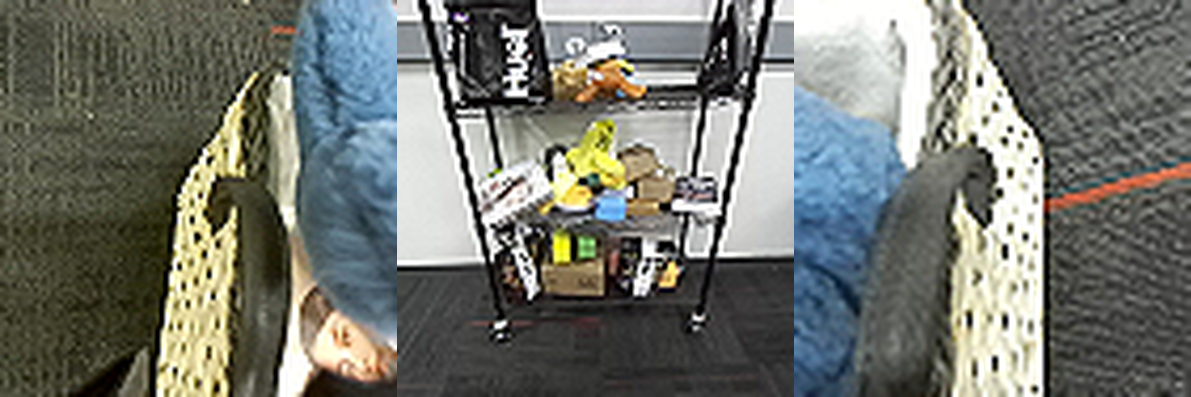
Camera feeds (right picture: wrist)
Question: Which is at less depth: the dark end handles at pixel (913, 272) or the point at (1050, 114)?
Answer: dark end handles at pixel (913, 272)

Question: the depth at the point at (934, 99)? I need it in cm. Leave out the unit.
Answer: 14.7

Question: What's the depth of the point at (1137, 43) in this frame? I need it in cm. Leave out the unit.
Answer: 30.9

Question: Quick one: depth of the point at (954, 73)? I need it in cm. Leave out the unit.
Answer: 15.5

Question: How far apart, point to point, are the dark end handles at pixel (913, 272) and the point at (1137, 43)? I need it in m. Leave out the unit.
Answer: 0.271

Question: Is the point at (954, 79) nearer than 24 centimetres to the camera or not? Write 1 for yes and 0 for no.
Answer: 1

